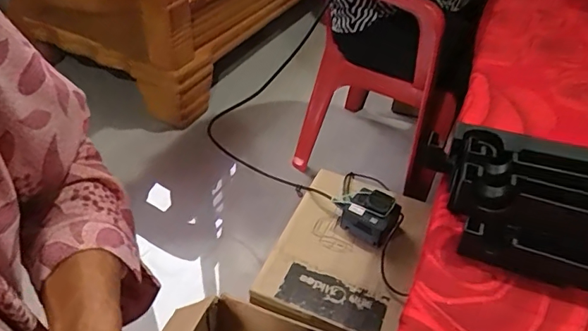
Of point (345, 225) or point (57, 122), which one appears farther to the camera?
point (345, 225)

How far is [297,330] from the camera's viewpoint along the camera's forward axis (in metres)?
0.66

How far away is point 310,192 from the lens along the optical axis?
901 mm

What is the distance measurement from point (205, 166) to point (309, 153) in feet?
2.76

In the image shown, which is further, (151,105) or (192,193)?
(192,193)

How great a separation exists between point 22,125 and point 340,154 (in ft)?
3.99

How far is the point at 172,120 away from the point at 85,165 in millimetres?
1043

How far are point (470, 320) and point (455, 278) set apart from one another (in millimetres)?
36

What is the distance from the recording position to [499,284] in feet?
1.21

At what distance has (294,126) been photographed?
56.34 inches

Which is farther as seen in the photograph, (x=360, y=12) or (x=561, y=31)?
(x=360, y=12)

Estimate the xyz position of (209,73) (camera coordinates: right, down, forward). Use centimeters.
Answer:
(-24.8, -26.8, 140.1)

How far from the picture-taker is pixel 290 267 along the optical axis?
76.7 centimetres

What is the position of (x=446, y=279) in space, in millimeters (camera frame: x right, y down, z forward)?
(117, 88, 368)

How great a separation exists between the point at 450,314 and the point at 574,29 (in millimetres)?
714

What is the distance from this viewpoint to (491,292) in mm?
361

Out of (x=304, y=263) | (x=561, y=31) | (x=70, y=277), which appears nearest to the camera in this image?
(x=70, y=277)

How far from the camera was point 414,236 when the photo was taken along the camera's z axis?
86.6cm

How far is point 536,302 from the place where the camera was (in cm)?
35.6

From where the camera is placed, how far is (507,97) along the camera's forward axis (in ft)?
2.04

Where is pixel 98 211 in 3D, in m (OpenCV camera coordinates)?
(-0.133, 0.031, 0.325)

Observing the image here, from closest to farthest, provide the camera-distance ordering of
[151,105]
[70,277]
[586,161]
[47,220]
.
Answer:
[70,277], [47,220], [586,161], [151,105]

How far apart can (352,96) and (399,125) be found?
0.18m
